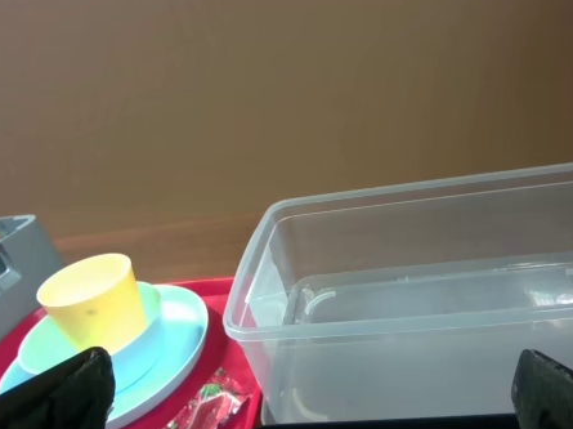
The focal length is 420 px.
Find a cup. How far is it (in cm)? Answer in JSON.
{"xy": [89, 299], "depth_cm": 32.1}
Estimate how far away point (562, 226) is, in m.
0.382
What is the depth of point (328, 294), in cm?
42.5
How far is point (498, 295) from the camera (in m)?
0.377
